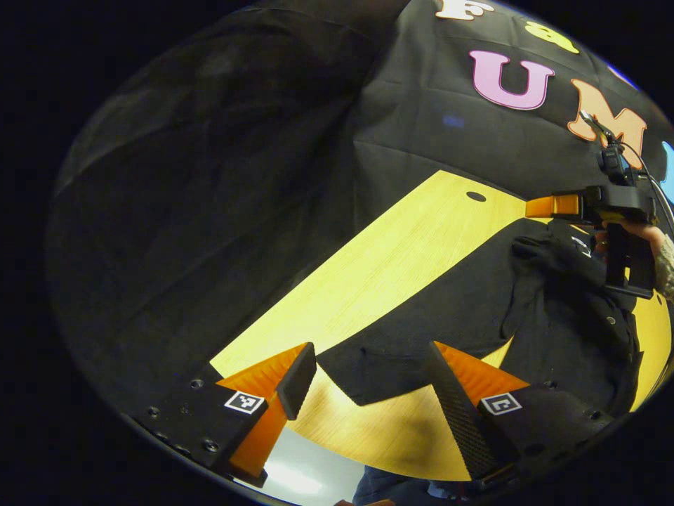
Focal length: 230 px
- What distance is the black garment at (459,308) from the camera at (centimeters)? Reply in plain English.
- The black garment at (459,308) has a depth from the camera of 20.7 cm.
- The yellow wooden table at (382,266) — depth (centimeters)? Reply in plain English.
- The distance between the lens and the yellow wooden table at (382,266) is 26.8 cm.
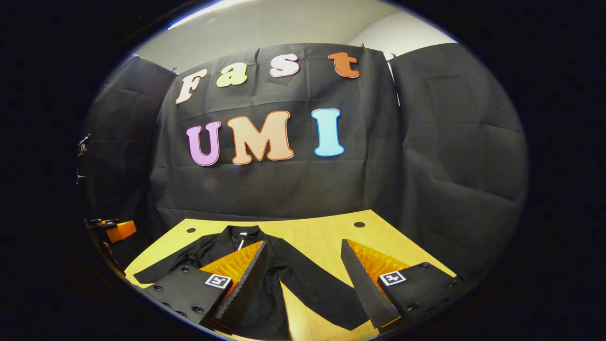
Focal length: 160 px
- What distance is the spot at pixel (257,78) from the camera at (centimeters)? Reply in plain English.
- The spot at pixel (257,78) has a depth from the camera of 71.7 cm.
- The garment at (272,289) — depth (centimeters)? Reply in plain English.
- The distance between the lens and the garment at (272,289) is 30.7 cm.
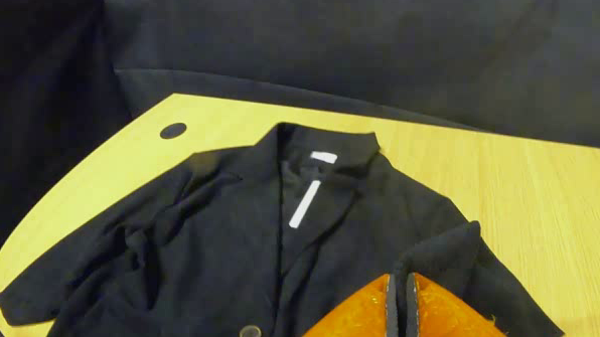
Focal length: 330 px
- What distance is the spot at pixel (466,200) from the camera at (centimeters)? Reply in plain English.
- The spot at pixel (466,200) has a depth from the camera of 34.8 cm.
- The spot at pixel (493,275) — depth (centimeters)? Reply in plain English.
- The distance between the lens and the spot at pixel (493,275) is 24.3 cm.
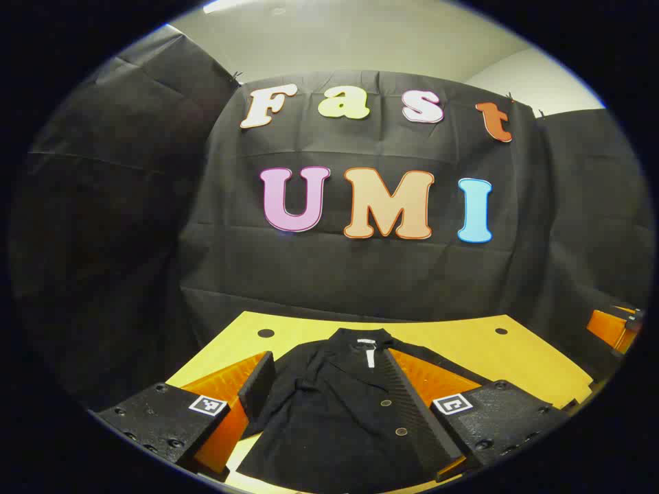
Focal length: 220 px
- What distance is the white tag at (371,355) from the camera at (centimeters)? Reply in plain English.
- The white tag at (371,355) has a depth from the camera of 46.5 cm.
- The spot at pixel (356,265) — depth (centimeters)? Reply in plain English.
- The distance between the lens and the spot at pixel (356,265) is 81.3 cm.
